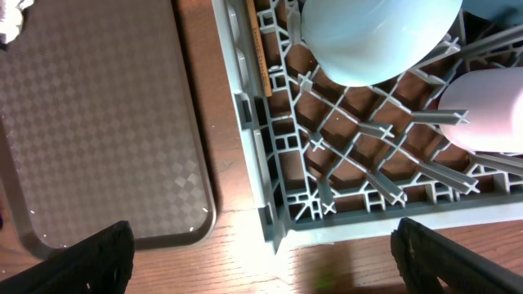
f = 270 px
1. How far must the end effector travel sideways and vertically to aim directly at the thin wooden chopstick?
A) 1 mm to the right; 41 mm down
B) 1 mm to the right; 41 mm up
B) 1 mm to the right; 41 mm up
2. Does the robot need to move its hand up or down, as its camera sees things, to point at the pink cup?
A) down
B) up
B) up
3. Please say if the brown serving tray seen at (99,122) is on the left or right of the tool.
A) right
B) left
B) left
4. To aim at the upturned pale blue bowl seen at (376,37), where should the TCP go, across and up or down?
A) 78 mm to the left; 64 mm up
B) 78 mm to the left; 64 mm down
C) 78 mm to the right; 64 mm down
D) 78 mm to the right; 64 mm up
D) 78 mm to the right; 64 mm up
5. Should the jaws be shifted right to match up with the pink cup?
A) Yes
B) No
A) Yes
6. Ignoring left-right and up-down, how far ahead of the fingers along the gripper's axis is the brown serving tray?
A) 252 mm
B) 48 mm
C) 145 mm
D) 84 mm
A) 252 mm
